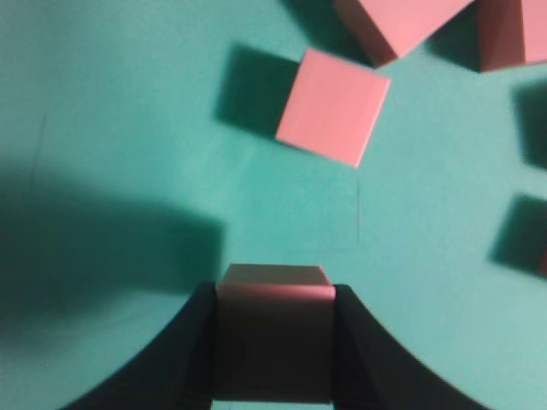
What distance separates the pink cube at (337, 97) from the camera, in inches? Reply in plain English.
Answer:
The range from the camera to the pink cube at (337, 97) is 5.3 in.
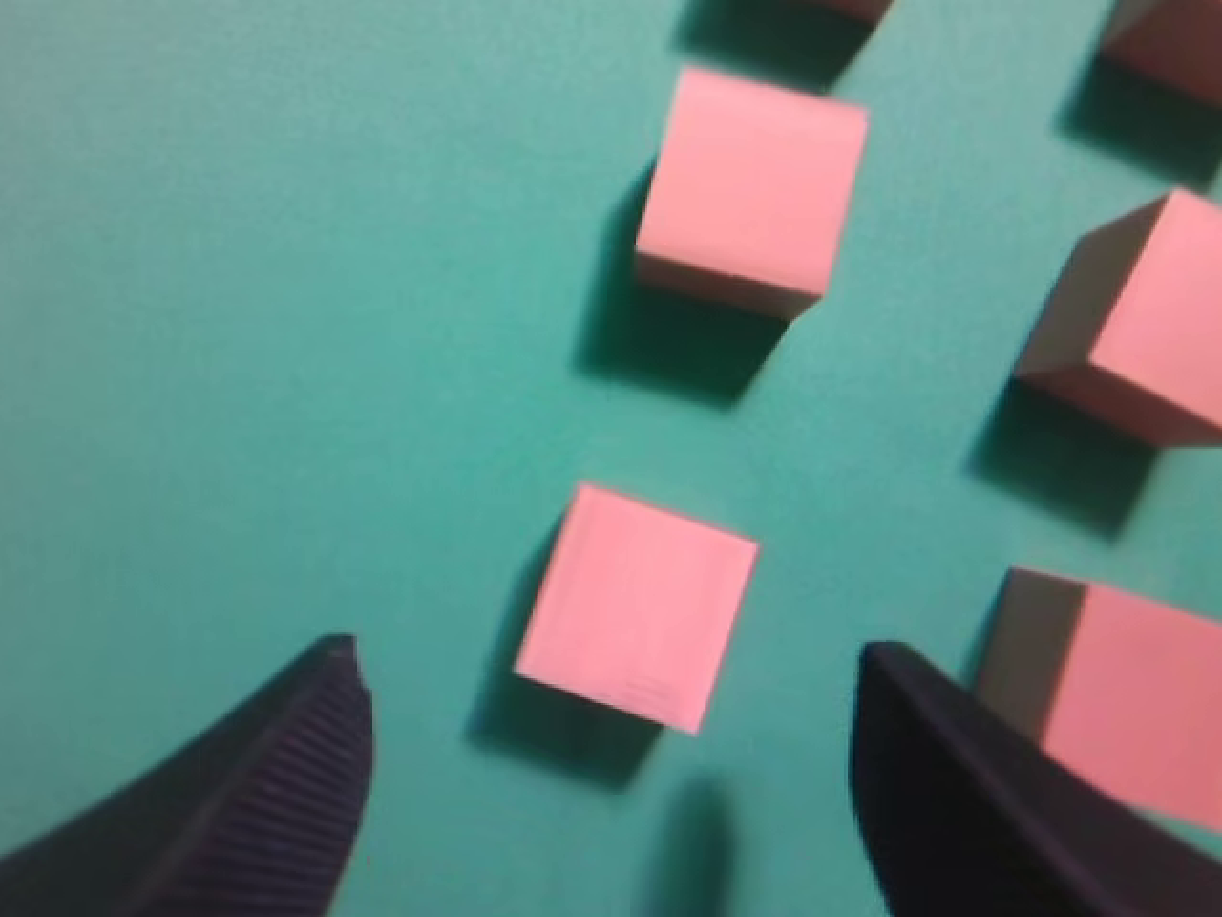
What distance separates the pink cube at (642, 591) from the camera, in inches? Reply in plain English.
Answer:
The range from the camera to the pink cube at (642, 591) is 5.9 in.
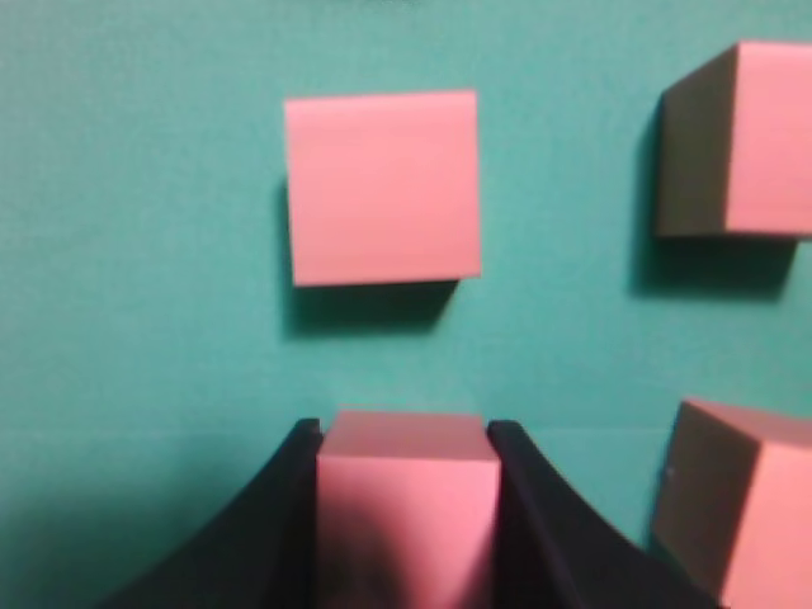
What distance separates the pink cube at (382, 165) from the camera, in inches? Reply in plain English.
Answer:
The range from the camera to the pink cube at (382, 165) is 3.9 in.
